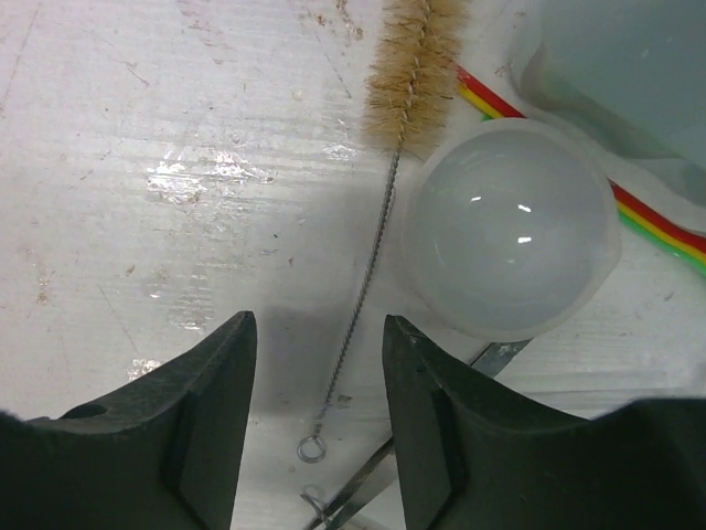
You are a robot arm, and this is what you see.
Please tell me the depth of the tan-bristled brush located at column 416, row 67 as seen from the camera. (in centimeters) I'd say 15.4 cm.
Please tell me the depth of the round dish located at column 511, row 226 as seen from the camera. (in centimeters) I'd say 14.7 cm.
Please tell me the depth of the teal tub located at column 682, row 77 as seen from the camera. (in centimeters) I'd say 15.7 cm.
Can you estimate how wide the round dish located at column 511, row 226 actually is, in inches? Just about 2.6 in.
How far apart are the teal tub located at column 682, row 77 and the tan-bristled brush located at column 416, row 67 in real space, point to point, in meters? About 0.089 m, straight-line.
